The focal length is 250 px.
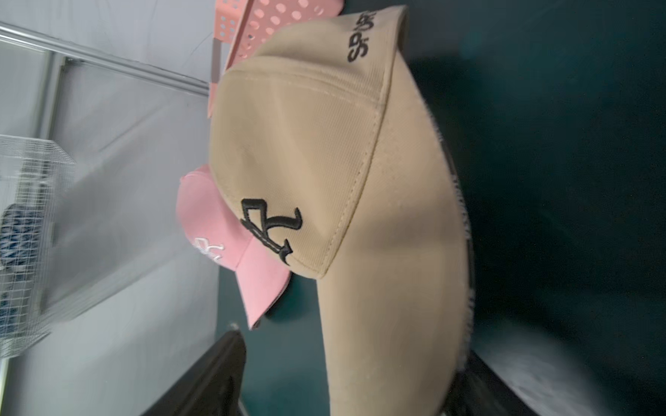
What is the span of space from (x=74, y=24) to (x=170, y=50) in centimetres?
19.0

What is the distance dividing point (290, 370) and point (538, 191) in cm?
27.6

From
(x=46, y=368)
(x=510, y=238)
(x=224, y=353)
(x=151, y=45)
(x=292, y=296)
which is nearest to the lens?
(x=224, y=353)

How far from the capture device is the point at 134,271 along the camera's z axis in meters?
0.650

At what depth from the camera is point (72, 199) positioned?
1.974 feet

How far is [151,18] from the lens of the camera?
2.012 ft

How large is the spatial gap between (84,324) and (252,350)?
49.7cm

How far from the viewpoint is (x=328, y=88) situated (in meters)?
0.125

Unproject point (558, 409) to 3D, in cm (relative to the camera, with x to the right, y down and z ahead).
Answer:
(8.5, 7.1, 9.7)

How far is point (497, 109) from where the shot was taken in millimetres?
122

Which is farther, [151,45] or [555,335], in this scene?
[151,45]

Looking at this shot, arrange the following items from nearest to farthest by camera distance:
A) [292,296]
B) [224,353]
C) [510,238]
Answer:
[224,353] < [510,238] < [292,296]

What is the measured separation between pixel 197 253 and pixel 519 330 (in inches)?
31.01

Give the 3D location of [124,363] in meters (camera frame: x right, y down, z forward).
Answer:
(-0.509, 0.352, 0.621)

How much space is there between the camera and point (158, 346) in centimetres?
66.2

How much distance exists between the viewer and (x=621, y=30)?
8.9 cm

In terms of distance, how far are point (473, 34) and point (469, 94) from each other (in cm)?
3.1

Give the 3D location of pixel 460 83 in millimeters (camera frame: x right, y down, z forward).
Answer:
(71, -65, 139)

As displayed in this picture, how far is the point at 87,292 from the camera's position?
23.49 inches

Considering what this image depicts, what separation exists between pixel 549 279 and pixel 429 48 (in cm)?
13.7

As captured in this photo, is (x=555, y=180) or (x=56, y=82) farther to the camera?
(x=56, y=82)

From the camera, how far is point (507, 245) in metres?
0.115
